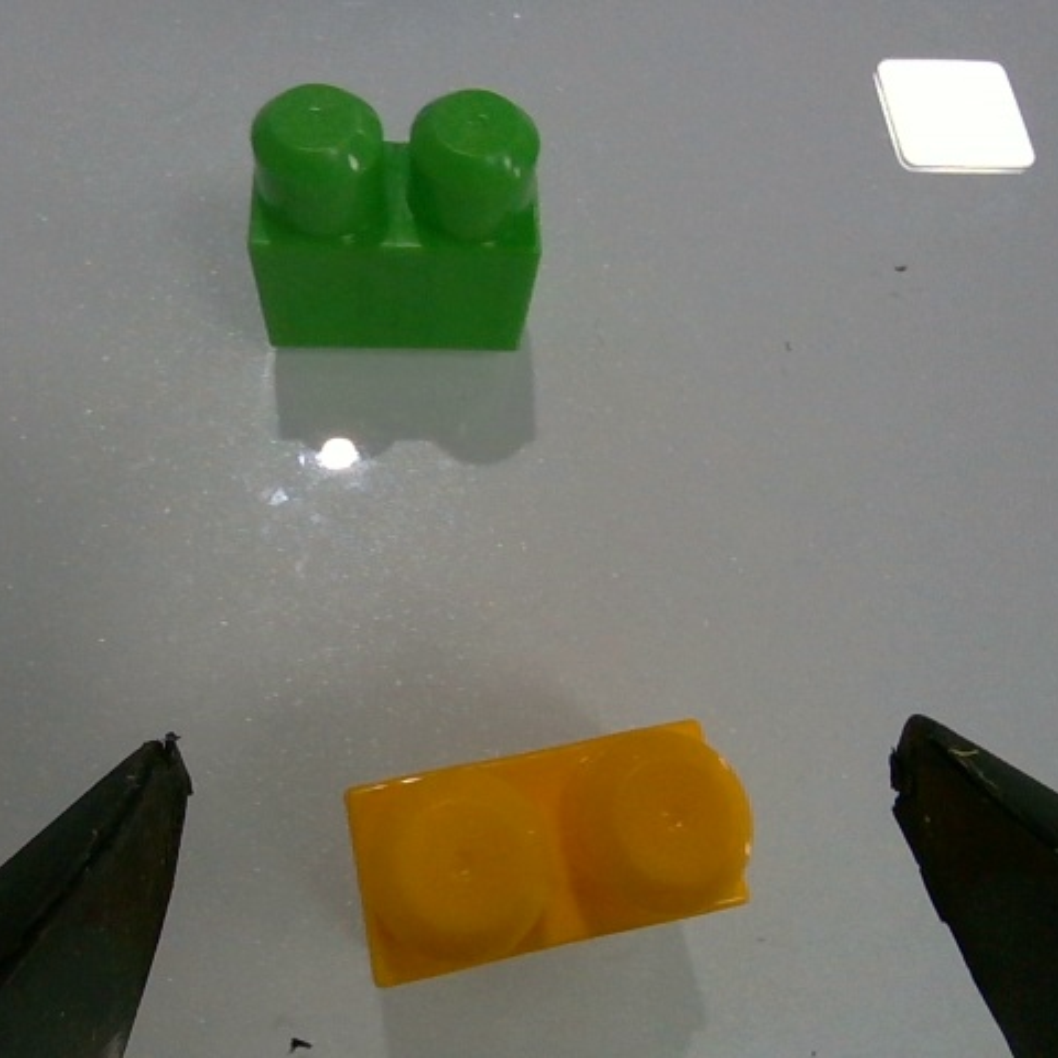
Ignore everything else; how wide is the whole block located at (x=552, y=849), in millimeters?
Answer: 30 mm wide.
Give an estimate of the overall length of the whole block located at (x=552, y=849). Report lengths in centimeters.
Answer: Maybe 6.0 cm.
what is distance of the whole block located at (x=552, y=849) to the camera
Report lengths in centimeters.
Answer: 13.3 cm.
